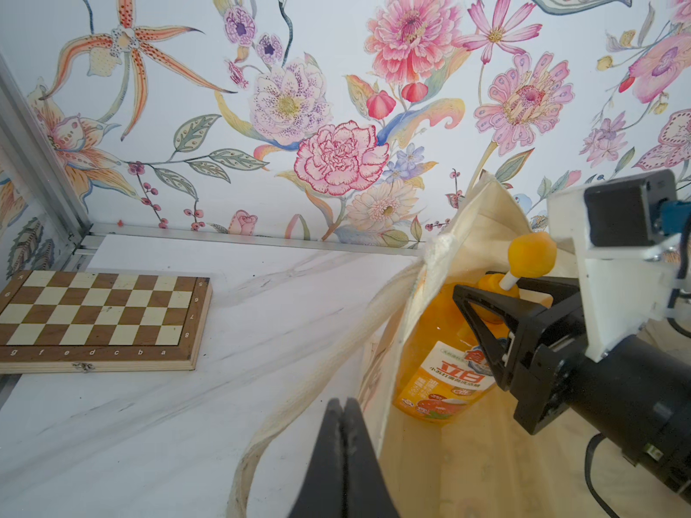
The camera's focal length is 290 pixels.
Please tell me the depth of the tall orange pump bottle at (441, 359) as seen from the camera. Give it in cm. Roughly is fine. Its depth is about 28 cm.
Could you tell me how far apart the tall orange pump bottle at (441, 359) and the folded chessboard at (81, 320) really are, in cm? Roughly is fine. Just about 43 cm.
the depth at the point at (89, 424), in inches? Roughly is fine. I'd say 13 in.
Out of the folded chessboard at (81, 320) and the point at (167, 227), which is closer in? the folded chessboard at (81, 320)
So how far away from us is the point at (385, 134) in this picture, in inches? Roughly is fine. Around 18 in.
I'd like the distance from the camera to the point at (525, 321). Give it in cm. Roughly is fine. Depth: 19 cm.
